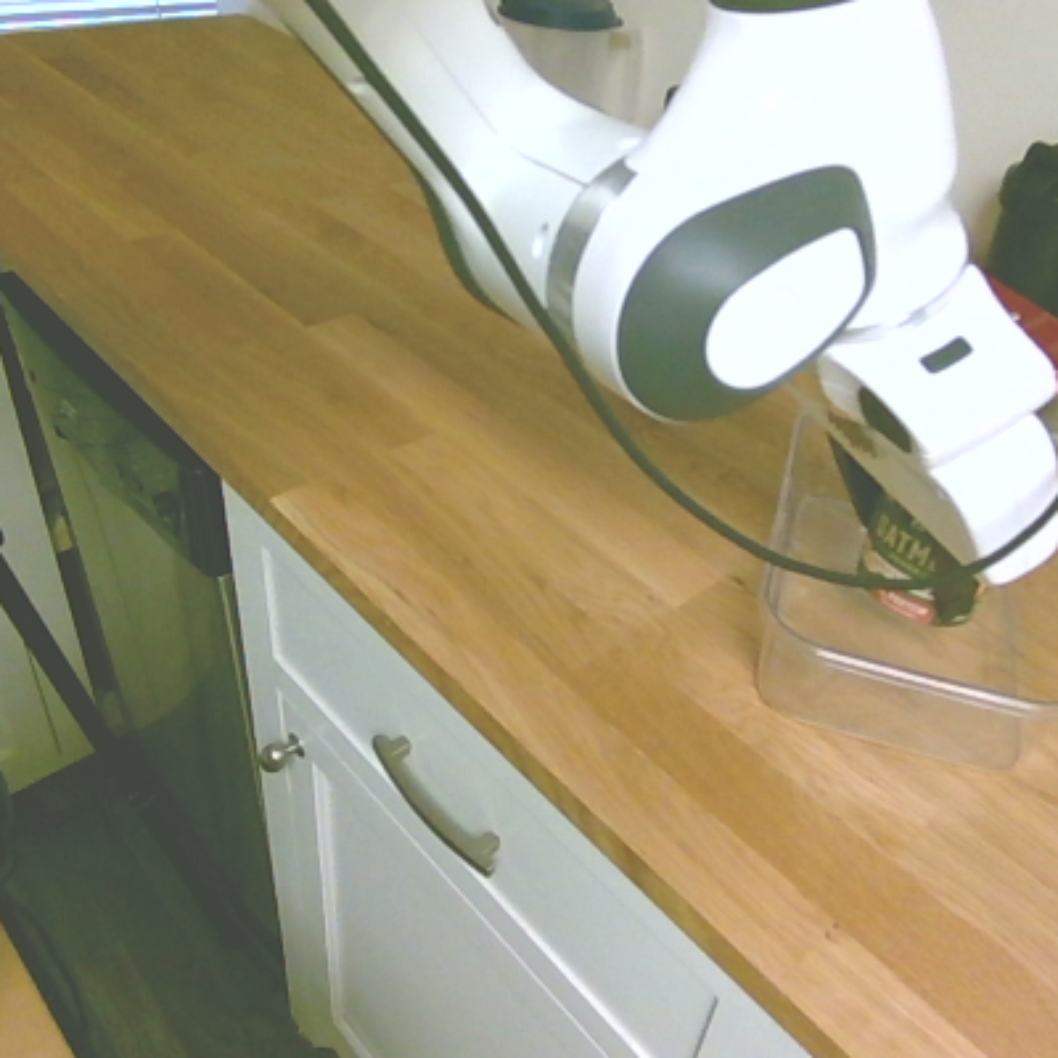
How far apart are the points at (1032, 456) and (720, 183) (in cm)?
17.7
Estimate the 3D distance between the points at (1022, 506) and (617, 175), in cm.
21.4
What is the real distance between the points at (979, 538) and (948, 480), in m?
0.032
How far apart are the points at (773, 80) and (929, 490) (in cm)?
20.6
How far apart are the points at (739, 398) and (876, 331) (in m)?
0.086
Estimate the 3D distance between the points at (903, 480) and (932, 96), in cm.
18.8
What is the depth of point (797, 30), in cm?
34.3
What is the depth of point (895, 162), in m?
0.373
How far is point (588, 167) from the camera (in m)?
0.389
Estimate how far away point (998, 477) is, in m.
0.420
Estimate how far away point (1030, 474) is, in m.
0.421
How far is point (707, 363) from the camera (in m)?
0.361
